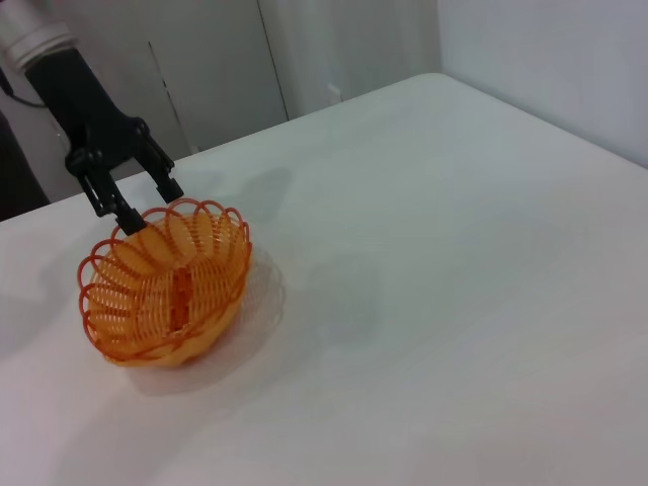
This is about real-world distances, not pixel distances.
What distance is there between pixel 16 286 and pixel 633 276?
0.54 metres

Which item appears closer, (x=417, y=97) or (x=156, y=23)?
(x=417, y=97)

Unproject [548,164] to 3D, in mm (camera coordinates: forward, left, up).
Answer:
(608, -214, 79)

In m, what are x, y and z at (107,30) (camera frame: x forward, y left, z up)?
(1.525, 0.549, 0.528)

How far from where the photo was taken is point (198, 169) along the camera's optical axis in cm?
72.1

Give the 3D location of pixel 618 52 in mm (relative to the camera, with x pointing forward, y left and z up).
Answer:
(544, -252, 169)

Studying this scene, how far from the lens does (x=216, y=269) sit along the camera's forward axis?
1.676ft

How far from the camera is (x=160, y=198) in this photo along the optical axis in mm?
676

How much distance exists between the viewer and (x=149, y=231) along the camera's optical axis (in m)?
0.53

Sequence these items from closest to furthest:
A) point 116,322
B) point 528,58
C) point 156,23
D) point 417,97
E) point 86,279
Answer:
1. point 116,322
2. point 86,279
3. point 528,58
4. point 417,97
5. point 156,23

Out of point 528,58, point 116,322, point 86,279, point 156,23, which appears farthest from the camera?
point 156,23

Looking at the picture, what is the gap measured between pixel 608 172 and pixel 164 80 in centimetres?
133.2

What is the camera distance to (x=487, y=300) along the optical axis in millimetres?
467

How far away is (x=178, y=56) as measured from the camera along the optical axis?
1.63 m

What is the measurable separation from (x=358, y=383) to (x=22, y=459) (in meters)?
0.23

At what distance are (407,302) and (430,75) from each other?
18.30 inches

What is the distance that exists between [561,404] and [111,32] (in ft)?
4.83

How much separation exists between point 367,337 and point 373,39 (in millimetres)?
886

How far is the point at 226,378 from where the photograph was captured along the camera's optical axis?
1.457 ft

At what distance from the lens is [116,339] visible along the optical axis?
1.511 ft

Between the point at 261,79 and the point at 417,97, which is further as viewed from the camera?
the point at 261,79

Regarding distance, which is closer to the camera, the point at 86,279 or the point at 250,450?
the point at 250,450

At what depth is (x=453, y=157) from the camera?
0.65 m
